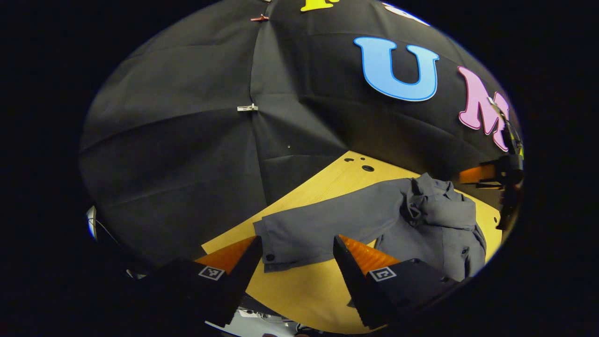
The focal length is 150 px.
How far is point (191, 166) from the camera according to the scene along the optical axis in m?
0.48

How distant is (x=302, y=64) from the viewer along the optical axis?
20.97 inches

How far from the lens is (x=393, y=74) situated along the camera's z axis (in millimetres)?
349

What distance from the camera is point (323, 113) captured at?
65.8cm

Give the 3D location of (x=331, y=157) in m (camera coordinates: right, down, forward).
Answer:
(0.165, -0.087, 0.760)

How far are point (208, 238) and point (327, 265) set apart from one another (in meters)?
0.66

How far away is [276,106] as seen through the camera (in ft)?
2.09

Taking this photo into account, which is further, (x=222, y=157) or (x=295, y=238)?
(x=222, y=157)

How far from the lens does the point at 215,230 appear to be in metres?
0.62

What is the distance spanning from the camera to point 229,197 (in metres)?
0.64

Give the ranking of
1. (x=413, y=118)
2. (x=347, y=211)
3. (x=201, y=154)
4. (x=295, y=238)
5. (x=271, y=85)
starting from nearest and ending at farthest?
1. (x=295, y=238)
2. (x=347, y=211)
3. (x=413, y=118)
4. (x=201, y=154)
5. (x=271, y=85)

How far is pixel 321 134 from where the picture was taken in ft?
2.32

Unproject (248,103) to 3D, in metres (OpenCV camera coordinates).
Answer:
(-0.227, -0.352, 0.575)

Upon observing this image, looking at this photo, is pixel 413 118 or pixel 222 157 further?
pixel 222 157

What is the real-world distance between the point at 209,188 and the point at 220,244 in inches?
15.79

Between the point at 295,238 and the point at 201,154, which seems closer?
the point at 295,238

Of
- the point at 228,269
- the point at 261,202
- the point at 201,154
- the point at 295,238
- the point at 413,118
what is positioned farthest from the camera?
the point at 261,202

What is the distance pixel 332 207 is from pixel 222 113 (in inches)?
21.97

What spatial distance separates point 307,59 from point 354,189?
67.1 cm

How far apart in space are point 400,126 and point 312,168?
493 mm

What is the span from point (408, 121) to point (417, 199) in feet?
1.12

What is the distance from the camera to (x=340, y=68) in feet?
1.51

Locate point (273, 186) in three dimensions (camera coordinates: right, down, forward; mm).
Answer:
(-135, 84, 761)
